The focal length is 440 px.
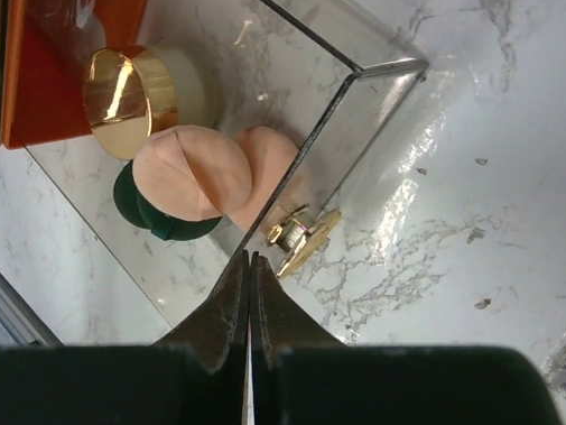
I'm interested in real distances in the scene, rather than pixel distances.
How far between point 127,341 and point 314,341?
354 millimetres

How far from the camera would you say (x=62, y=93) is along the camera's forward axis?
0.296 metres

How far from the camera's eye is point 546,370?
0.581 feet

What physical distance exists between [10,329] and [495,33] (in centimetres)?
66.5

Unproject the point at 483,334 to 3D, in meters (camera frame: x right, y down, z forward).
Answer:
(0.084, 0.051, 0.188)

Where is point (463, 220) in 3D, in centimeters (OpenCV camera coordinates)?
(7.2, 0.3, 18.0)

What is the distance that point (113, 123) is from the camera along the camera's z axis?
21.5 cm

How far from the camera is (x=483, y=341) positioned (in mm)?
189

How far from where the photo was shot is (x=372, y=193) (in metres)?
0.200

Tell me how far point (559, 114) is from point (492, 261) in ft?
0.196

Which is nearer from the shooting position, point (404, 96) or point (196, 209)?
point (404, 96)

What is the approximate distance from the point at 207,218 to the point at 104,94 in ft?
0.265

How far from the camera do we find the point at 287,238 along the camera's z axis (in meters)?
0.183

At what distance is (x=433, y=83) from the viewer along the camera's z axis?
0.171 metres

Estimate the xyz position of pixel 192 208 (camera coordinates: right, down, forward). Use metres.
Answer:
(-0.047, -0.002, 0.224)

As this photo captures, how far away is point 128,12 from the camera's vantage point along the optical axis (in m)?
0.256

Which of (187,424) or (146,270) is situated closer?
(187,424)

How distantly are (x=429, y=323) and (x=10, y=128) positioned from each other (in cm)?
25.0

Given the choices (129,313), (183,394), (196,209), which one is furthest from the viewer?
(129,313)

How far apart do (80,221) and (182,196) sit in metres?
0.207

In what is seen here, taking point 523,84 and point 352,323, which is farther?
point 352,323

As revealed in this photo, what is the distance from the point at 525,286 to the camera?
0.567 ft

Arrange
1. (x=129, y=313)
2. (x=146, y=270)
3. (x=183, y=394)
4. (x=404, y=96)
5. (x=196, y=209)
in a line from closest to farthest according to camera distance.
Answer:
(x=183, y=394) → (x=404, y=96) → (x=196, y=209) → (x=146, y=270) → (x=129, y=313)
